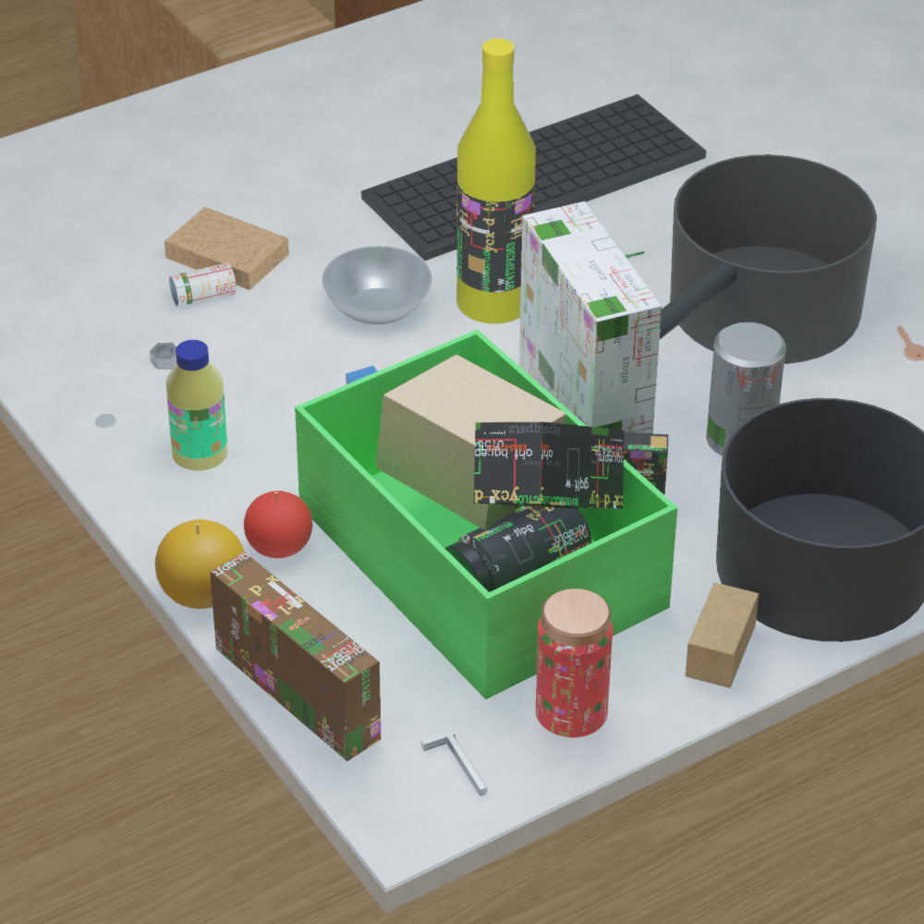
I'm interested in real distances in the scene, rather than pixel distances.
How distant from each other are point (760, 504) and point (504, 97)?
45.6cm

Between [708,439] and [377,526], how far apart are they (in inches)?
14.61

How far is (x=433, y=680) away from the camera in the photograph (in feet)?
7.500

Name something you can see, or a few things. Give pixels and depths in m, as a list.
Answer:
- keyboard [563,171]: 2.836 m

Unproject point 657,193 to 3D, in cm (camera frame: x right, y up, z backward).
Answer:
(20.9, 28.7, -283.5)

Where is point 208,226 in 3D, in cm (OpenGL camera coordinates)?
(-26.3, 24.4, -274.5)

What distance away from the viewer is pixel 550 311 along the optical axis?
2.446 metres

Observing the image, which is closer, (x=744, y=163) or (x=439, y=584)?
(x=439, y=584)

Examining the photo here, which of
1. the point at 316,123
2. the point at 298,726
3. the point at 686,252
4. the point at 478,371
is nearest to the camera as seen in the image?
the point at 298,726

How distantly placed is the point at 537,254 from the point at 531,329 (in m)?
0.093

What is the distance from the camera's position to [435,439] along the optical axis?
232.2 cm

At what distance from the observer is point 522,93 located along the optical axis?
2979 mm

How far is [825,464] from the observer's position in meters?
2.442

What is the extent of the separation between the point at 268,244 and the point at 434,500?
484 millimetres

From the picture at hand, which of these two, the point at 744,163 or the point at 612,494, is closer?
the point at 612,494

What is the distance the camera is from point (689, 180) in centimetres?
265.4

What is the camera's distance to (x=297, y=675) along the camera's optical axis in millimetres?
2213

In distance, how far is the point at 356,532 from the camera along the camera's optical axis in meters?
2.367
